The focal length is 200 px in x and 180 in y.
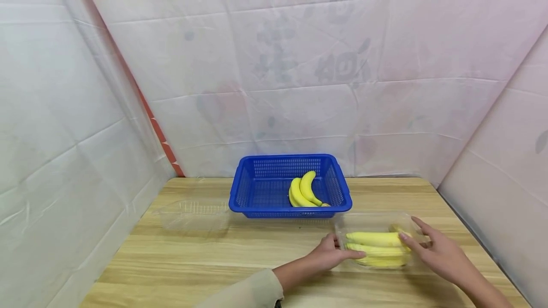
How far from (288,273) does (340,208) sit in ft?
0.776

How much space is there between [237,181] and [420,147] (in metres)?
0.614

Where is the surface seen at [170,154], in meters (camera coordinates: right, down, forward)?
(-0.379, 0.002, 0.754)

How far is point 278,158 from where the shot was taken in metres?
0.756

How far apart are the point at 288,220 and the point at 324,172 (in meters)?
0.245

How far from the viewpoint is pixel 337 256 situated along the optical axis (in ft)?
1.389

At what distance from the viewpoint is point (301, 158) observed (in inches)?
29.40

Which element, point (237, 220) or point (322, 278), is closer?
point (322, 278)

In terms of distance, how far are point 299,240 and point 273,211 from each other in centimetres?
12.7

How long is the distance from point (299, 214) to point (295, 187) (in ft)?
0.354

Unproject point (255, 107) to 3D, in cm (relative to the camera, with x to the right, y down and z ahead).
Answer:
(-4.3, -16.2, 61.2)

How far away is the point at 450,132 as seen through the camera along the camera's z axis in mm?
581

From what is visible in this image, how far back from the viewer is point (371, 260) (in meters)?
0.458

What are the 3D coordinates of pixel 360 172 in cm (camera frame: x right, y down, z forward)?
(34.7, 7.8, 76.0)

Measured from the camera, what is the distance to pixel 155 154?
2.399ft

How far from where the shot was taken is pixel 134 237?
60.7cm

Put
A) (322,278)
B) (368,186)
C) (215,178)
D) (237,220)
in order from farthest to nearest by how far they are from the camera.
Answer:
1. (215,178)
2. (368,186)
3. (237,220)
4. (322,278)

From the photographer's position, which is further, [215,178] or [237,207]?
[215,178]

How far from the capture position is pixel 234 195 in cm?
59.8

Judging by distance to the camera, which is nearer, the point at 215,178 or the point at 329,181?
the point at 329,181

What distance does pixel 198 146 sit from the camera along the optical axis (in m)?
0.714

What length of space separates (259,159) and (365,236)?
1.413ft

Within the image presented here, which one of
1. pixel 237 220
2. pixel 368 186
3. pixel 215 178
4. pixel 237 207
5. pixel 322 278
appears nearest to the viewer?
pixel 322 278
